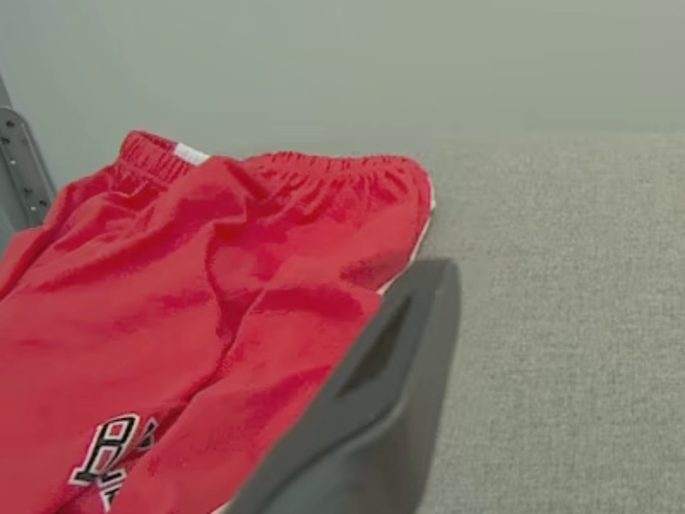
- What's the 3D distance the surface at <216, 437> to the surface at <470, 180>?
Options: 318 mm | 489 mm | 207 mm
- 207 mm
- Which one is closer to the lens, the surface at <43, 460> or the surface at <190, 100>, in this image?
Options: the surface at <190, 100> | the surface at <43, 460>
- the surface at <43, 460>
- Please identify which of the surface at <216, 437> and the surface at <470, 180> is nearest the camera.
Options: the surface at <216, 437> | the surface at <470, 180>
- the surface at <216, 437>
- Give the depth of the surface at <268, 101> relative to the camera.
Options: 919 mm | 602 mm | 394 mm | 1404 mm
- 919 mm
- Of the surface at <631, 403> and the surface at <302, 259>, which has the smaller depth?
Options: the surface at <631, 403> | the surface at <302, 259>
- the surface at <631, 403>
